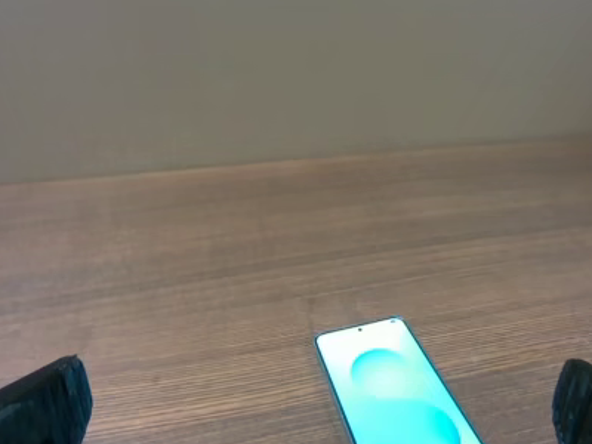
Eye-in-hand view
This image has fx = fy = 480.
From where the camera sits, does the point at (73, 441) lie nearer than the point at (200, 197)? yes
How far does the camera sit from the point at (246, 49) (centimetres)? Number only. 56
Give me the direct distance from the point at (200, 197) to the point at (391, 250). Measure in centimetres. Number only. 23
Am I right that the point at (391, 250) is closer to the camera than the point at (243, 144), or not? yes
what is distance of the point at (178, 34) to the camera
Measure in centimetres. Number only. 54
